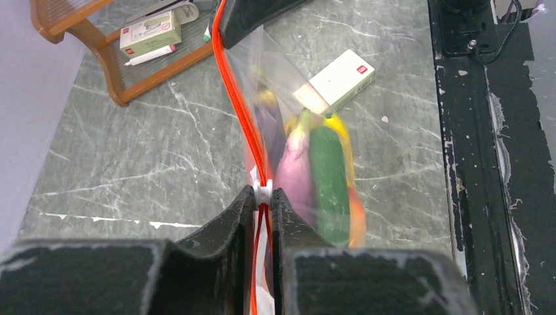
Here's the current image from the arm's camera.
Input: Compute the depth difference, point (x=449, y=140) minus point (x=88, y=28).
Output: roughly -0.153 m
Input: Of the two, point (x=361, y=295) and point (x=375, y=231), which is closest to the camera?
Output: point (x=361, y=295)
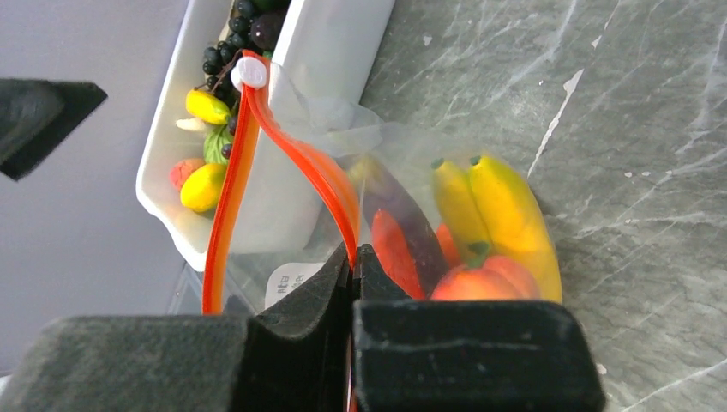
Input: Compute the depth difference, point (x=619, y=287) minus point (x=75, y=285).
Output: roughly -0.356 m
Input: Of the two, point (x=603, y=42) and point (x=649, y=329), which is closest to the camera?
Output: point (x=649, y=329)
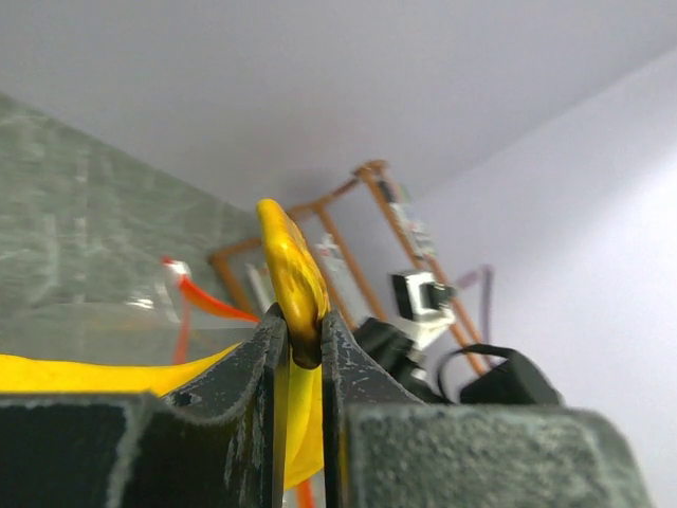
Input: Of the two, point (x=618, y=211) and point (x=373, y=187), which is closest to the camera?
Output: point (x=373, y=187)
